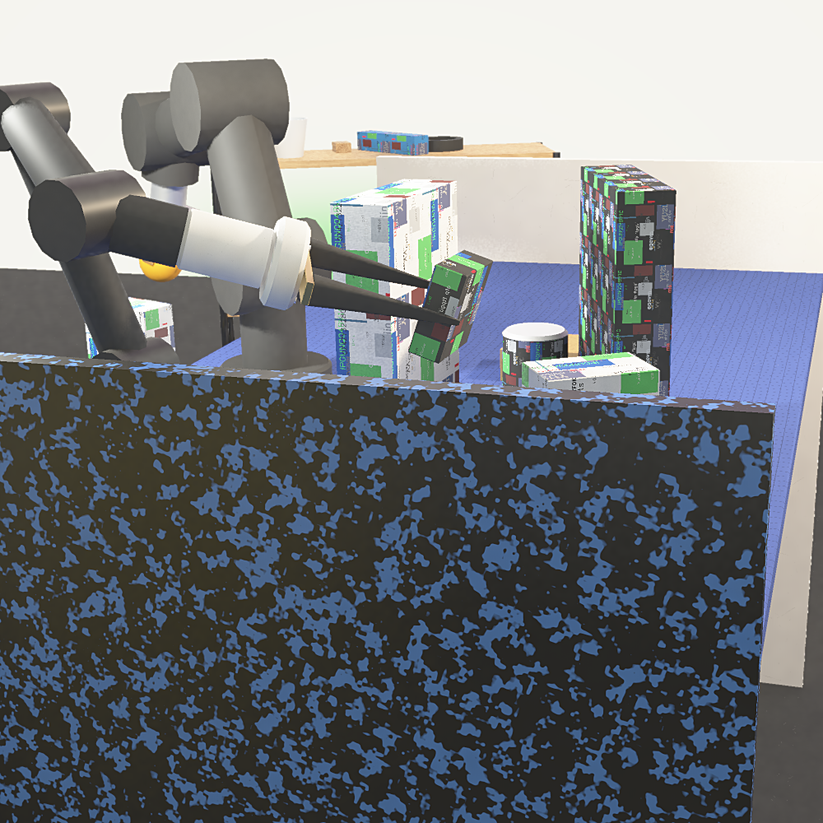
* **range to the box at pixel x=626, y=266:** 1.30 meters
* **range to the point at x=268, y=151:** 1.66 meters
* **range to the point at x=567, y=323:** 2.01 meters
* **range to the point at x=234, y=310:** 1.63 meters
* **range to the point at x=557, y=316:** 2.06 meters
